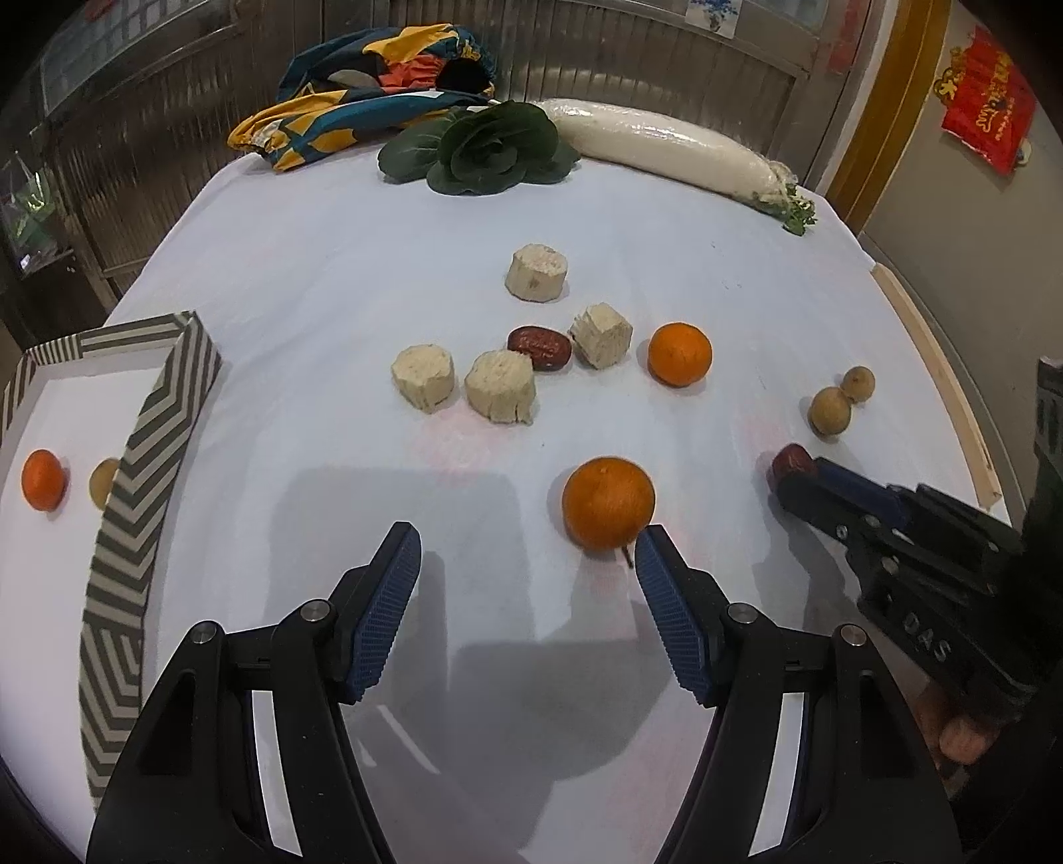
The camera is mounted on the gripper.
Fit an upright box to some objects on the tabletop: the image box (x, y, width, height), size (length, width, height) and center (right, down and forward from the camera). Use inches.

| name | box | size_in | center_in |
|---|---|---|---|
| beige yam chunk | [465, 350, 70, 73] | [1.0, 1.0, 0.7] | [-0.5, -0.7, 6.7] |
| beige yam chunk | [391, 344, 64, 69] | [1.0, 0.9, 0.6] | [-1.8, -0.9, 6.7] |
| beige yam chunk | [569, 303, 64, 67] | [1.0, 0.8, 1.0] | [1.3, -1.7, 7.4] |

